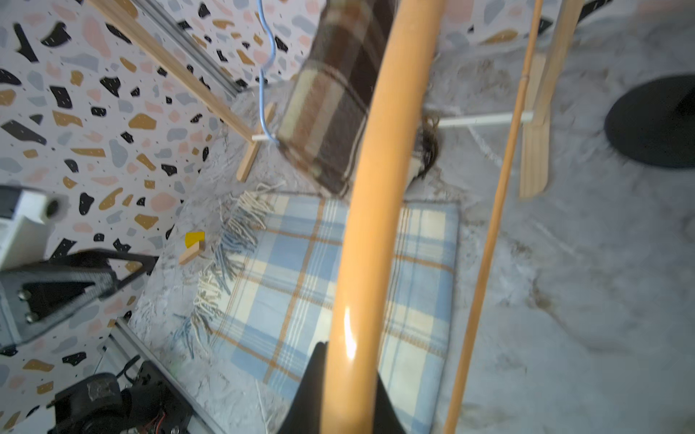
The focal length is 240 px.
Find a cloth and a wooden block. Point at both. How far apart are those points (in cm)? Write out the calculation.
Cloth: at (276, 306), depth ≈ 42.6 cm
Wooden block: at (194, 250), depth ≈ 59.5 cm
Gap across the image ≈ 25.6 cm
Depth gap = 59.5 - 42.6 = 16.9 cm
Distance = sqrt(gap across the image^2 + depth gap^2) = sqrt(25.6^2 + 16.9^2) = 30.7 cm
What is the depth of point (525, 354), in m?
0.270
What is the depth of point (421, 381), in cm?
29.5
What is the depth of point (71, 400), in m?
0.374
